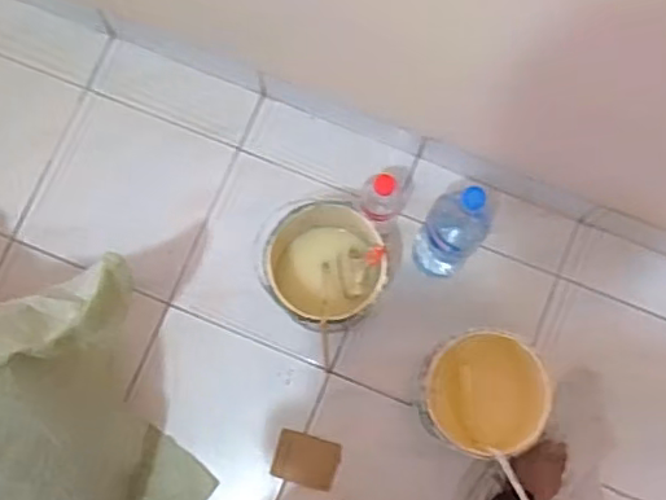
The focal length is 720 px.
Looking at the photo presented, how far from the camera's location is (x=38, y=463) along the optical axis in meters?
0.815

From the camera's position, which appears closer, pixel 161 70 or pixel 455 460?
pixel 455 460

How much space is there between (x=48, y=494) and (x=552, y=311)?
87.6 cm

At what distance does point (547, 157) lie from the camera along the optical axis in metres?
1.334

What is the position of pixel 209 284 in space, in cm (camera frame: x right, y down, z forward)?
(-22.8, 6.3, 133.3)

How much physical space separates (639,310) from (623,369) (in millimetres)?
111

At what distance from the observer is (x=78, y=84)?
145.9 cm

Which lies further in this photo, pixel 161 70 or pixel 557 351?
pixel 161 70

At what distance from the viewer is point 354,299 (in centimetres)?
126.8

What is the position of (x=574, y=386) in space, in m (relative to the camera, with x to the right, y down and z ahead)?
(0.431, 0.244, 1.290)

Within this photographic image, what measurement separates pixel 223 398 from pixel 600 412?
67.2 centimetres

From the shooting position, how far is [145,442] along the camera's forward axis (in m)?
1.270

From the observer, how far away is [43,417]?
819 mm

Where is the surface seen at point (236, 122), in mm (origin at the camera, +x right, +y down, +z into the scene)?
(-188, -248, 1415)

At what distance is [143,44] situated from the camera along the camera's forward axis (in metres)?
1.449

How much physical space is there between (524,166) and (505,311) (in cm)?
27.2

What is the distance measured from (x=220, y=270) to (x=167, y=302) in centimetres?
11.4

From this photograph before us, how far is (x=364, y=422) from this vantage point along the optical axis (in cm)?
128.3

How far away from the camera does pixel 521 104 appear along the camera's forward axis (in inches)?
52.23

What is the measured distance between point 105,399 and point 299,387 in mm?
401
